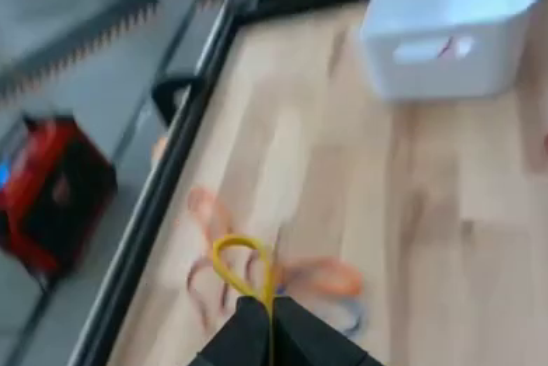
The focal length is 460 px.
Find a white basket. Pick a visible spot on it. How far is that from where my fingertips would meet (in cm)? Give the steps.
Where the fingertips would meet: pixel (270, 316), depth ~ 11.0 cm
White basket: pixel (443, 28), depth ~ 35.3 cm
Forward = object depth - fingertip depth = 35.3 - 11.0 = 24.3 cm
Right of the fingertips ~ 15.9 cm
Down from the fingertips ~ -18.3 cm
Straight-line distance = sqrt(forward**2 + right**2 + down**2) = sqrt(24.3**2 + 15.9**2 + (-18.3)**2) = 34.3 cm
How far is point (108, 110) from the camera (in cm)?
229.9
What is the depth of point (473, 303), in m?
0.307
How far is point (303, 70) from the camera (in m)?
0.516
